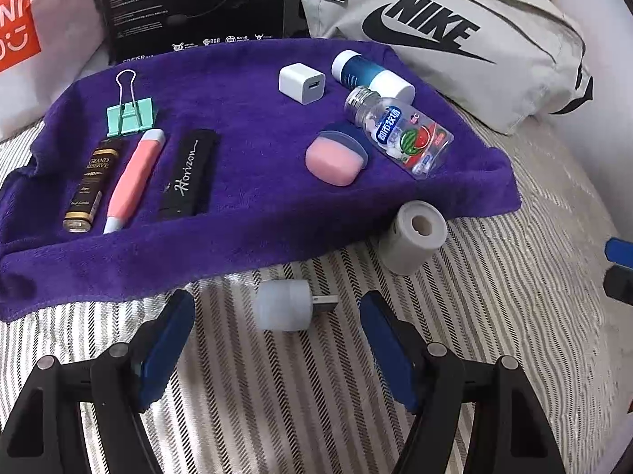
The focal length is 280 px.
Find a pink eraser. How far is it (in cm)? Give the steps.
Location: (332, 162)
Endpoints: (307, 149), (356, 176)
Span in the image = √((356 - 307)² + (176 - 149)²) = 56 px
Actual span ≈ 3.3 cm
Distance = focal length · actual span / span in the image = 280 · 3.3 / 56 = 16.5 cm
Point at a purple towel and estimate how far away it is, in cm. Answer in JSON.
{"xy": [270, 213], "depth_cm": 11.2}
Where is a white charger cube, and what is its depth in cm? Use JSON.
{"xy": [303, 83], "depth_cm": 19.6}
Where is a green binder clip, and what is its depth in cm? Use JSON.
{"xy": [136, 116], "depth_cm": 18.5}
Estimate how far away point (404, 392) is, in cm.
6.4
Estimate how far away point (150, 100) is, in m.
0.185
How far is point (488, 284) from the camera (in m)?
0.133
